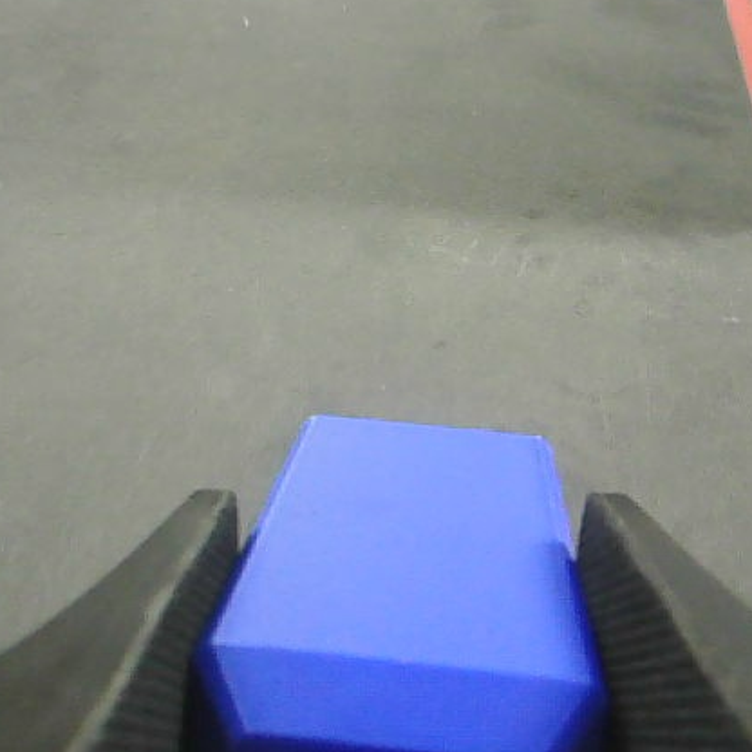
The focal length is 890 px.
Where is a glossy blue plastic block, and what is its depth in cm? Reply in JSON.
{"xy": [396, 648], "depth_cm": 9.3}
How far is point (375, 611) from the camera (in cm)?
9.9
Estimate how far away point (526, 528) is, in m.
0.12
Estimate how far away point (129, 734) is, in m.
0.07
